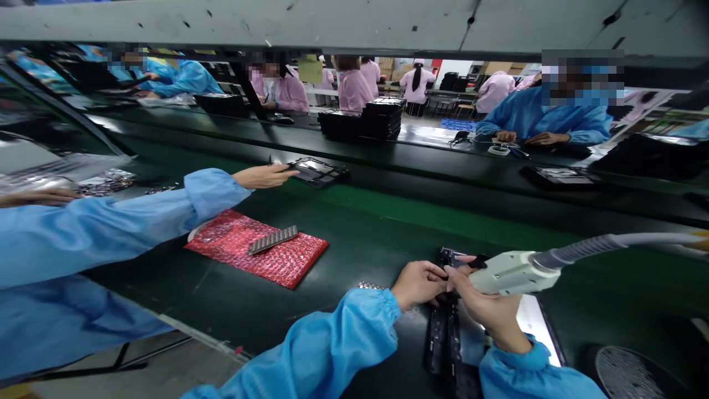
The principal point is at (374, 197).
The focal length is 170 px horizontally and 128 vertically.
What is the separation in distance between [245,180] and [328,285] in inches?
14.65

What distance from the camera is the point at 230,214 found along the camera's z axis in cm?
40.1

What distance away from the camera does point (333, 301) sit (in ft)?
1.06

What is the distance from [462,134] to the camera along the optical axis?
0.99 meters

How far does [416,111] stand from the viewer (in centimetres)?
358.6

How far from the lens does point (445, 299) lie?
298 millimetres

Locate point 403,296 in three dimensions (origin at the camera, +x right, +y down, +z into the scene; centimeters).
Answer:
(4.2, 19.3, 25.2)

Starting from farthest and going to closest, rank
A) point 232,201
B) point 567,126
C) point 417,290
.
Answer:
point 567,126 > point 232,201 > point 417,290

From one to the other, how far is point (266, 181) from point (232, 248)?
0.22 m

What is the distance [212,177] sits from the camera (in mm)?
360

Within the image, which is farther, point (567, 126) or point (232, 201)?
point (567, 126)

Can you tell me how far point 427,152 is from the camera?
1023 mm

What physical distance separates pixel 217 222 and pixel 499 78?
3817 mm

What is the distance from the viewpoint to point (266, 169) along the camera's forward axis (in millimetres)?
426

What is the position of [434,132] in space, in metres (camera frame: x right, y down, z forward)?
(0.370, -0.532, 1.049)

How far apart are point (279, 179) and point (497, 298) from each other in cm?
52.2

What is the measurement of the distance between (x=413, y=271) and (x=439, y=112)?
4.39 m

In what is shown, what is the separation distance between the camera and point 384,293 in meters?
0.26

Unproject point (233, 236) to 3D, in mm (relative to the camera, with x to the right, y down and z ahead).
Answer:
(-326, 118, 396)

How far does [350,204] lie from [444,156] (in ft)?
2.39

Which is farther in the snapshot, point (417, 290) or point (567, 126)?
point (567, 126)

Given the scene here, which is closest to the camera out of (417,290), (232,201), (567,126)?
(417,290)
